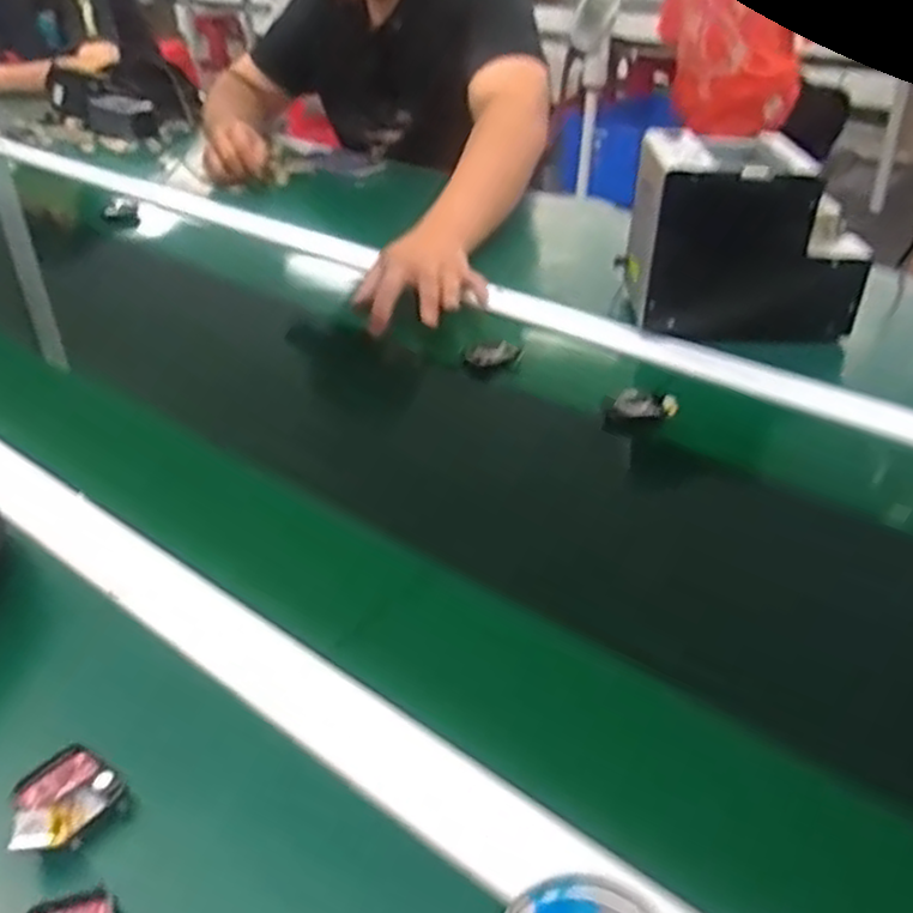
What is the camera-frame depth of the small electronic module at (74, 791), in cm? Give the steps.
Edge pixels: (8, 850), (103, 758)
True size across the line of sight: about 5.6 cm
Apparent size = sqrt((103 - 8)^2 + (850 - 758)^2) = 132 px
Focal length: about 860 px
Distance from the camera = focal length * true size / apparent size = 860 * 5.6 / 132 = 36.5 cm
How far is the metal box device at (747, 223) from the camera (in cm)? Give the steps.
Edge pixels: (620, 259), (872, 258)
True size across the line of sight: about 22.4 cm
Apparent size = sqrt((872 - 620)^2 + (259 - 258)^2) = 252 px
Distance from the camera = focal length * true size / apparent size = 860 * 22.4 / 252 = 76.4 cm
